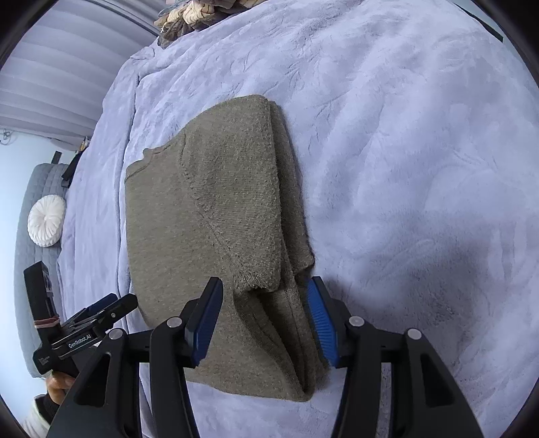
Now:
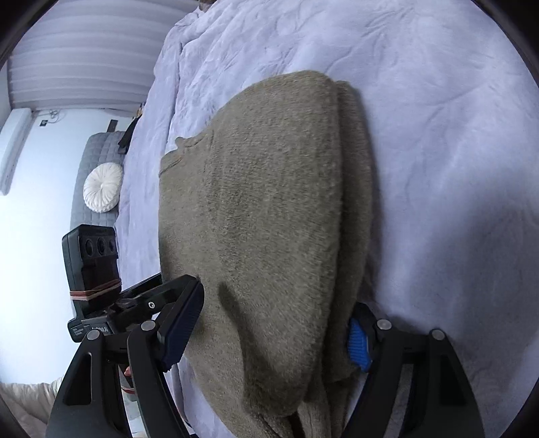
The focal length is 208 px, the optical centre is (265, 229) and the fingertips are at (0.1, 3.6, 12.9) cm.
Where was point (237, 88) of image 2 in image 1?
[198, 110]
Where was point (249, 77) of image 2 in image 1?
[207, 103]
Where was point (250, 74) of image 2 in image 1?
[208, 101]
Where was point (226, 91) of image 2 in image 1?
[188, 114]
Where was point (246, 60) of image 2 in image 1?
[206, 91]
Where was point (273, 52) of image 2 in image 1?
[226, 86]
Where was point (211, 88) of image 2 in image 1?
[175, 112]
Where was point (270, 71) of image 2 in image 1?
[224, 98]
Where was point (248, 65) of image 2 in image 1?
[207, 95]
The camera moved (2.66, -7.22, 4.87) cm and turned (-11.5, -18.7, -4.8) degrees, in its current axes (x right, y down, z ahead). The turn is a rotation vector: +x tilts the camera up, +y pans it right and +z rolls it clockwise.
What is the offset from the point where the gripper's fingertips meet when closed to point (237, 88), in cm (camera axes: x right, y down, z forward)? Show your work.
In image 1: (198, 110)
Lens distortion: too large to triangulate
Depth by eye: about 15.5 cm
Right of the camera: about -2.5 cm
Down from the camera: about -12.8 cm
Offset = (right, down, depth) - fingertips = (-2.5, -12.8, 15.5) - (0.1, 3.6, 12.9) = (-2.6, -16.4, 2.6) cm
Would closing now pinch that exact spot? no
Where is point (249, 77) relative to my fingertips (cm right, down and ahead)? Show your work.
In image 1: (207, 103)
Lens distortion: too large to triangulate
Depth by eye: about 14.2 cm
Right of the camera: about -1.4 cm
Down from the camera: about -13.0 cm
Offset = (right, down, depth) - fingertips = (-1.4, -13.0, 14.2) - (0.1, 3.6, 12.9) = (-1.5, -16.6, 1.3) cm
Would closing now pinch that exact spot? no
